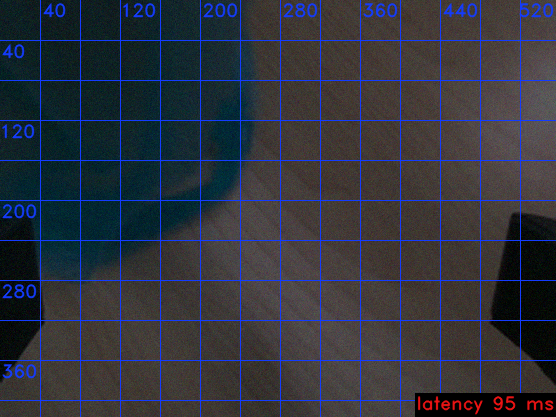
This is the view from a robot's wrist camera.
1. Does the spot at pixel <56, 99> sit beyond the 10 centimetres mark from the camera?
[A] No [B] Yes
B
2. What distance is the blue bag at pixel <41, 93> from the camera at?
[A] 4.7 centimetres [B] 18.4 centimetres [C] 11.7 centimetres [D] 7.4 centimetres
B
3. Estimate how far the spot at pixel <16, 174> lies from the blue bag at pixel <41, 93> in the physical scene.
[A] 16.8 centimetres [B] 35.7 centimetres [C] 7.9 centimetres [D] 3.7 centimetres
D
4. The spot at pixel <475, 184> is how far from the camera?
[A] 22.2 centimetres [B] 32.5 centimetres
A
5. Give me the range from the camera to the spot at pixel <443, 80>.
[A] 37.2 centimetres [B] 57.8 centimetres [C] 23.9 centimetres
C
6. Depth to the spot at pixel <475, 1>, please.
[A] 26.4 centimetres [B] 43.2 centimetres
A
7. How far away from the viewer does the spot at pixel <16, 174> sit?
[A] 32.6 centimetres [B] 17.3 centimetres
B
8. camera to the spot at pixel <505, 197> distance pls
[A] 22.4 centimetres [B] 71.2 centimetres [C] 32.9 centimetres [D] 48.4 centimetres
A
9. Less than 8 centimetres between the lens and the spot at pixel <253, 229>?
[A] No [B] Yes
A
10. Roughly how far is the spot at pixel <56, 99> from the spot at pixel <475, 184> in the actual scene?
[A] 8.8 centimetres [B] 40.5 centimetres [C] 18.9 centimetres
C
